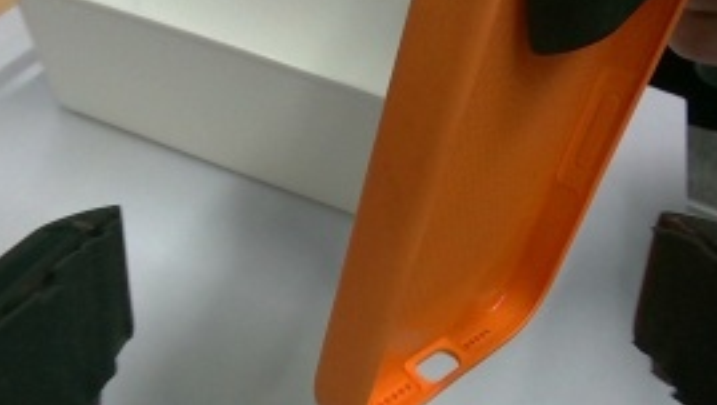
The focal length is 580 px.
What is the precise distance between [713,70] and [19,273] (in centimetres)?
19.8

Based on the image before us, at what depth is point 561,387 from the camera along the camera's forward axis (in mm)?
286

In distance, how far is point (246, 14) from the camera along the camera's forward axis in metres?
0.36

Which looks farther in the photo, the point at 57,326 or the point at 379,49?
the point at 379,49

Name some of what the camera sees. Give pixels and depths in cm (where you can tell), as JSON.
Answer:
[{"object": "white rectangular bin", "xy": [206, 57], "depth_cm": 28.0}, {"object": "case", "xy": [486, 190]}]

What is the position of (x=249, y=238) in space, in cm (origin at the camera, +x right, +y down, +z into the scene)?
(-6.0, 2.0, 31.4)

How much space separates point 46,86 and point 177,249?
163mm

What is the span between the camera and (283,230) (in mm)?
322

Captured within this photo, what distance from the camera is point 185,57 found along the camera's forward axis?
0.28 metres

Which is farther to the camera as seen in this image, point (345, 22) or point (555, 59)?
point (345, 22)

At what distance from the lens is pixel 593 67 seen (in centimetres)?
12.2

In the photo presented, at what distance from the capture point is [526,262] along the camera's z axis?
148 millimetres

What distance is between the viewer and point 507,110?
0.10m

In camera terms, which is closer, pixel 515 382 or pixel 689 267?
pixel 689 267

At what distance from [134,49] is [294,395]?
0.625ft

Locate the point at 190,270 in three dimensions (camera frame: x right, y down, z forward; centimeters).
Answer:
(-8.8, 3.5, 29.6)

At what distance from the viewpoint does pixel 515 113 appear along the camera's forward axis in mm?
105

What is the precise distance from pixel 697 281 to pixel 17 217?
31.9 centimetres
